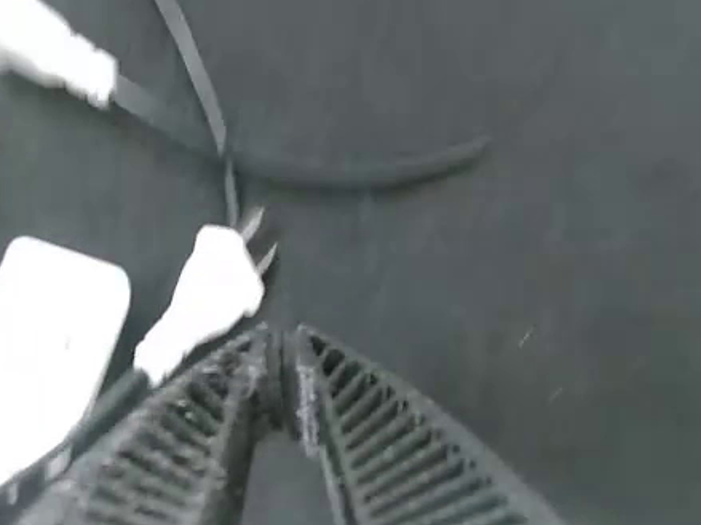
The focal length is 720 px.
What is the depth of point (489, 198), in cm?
24.2
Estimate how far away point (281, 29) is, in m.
0.245
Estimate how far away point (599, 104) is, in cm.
26.8
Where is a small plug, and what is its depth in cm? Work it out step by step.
Location: (205, 296)
Endpoints: (173, 372), (259, 211)
Apparent size = √((259 - 173)² + (372 - 211)²) = 183 px
True size ≈ 5.4 cm
Distance = focal length × true size / apparent size = 720 × 5.4 / 183 = 21.2 cm
